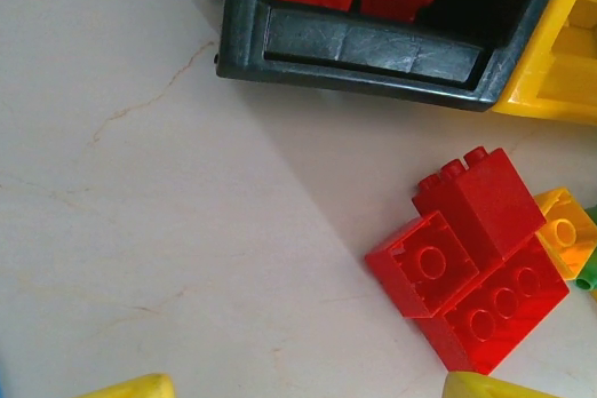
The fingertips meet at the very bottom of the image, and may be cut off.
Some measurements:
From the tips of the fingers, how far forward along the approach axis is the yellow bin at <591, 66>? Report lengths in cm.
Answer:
Something like 14.1 cm.
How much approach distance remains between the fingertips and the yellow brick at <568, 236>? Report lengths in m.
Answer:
Still 0.118 m.
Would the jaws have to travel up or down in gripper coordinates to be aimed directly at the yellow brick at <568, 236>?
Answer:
You'd move down.
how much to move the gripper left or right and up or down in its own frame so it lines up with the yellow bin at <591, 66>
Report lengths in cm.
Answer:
It's 12.6 cm to the right and 5.1 cm up.
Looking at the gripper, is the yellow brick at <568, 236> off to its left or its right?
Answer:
Confirmed: right.
